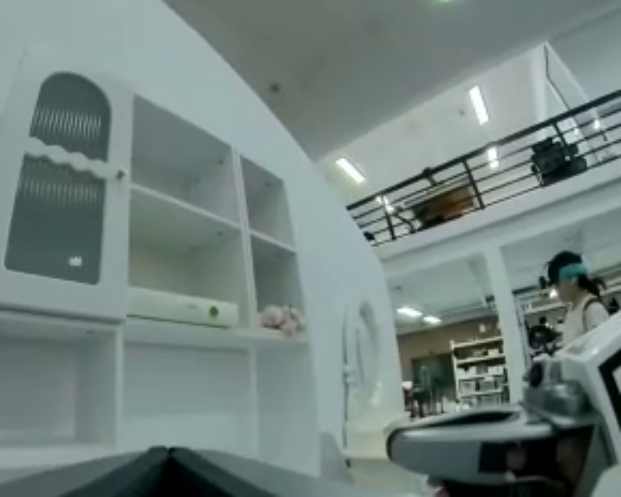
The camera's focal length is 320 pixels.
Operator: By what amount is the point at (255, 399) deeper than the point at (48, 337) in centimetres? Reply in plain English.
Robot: How much farther the point at (255, 399) is than the point at (48, 337) from the camera: 60.4 cm.
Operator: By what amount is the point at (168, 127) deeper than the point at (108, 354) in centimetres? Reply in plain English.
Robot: How much farther the point at (168, 127) is than the point at (108, 354) from the camera: 39.5 cm.
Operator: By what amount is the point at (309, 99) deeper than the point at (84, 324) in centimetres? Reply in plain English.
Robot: How much farther the point at (309, 99) is than the point at (84, 324) from the camera: 487.2 cm.
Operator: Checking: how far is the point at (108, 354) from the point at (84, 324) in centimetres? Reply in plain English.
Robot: The segment joining the point at (108, 354) and the point at (84, 324) has a length of 8.6 cm.
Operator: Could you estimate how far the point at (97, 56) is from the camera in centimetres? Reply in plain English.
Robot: Relative to the camera, the point at (97, 56) sits at a depth of 97.1 cm.
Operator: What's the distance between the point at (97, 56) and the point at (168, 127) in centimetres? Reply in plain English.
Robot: In the real scene, the point at (97, 56) and the point at (168, 127) are separated by 52.5 cm, point to point.
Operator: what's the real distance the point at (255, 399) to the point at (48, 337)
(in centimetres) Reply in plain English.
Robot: distance from the point at (255, 399) to the point at (48, 337) is roughly 78.7 cm
